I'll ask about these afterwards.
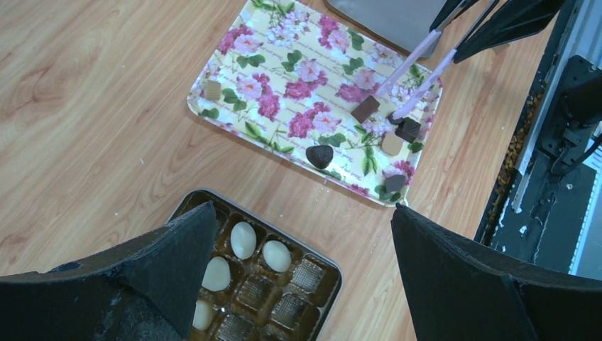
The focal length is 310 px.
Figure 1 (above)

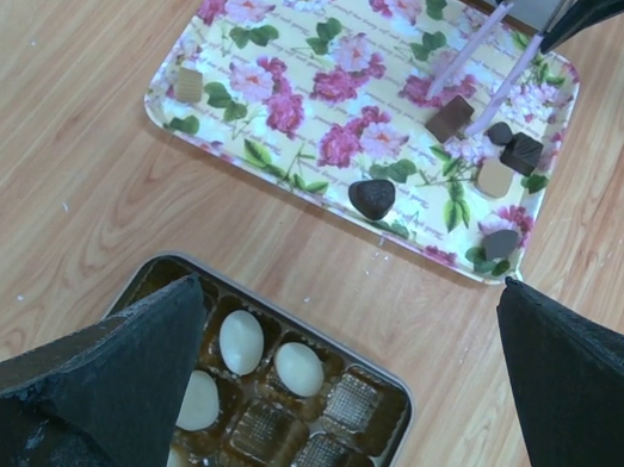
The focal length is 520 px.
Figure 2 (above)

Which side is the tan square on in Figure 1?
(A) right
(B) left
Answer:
(A) right
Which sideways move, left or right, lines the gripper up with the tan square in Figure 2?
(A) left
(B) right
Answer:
(B) right
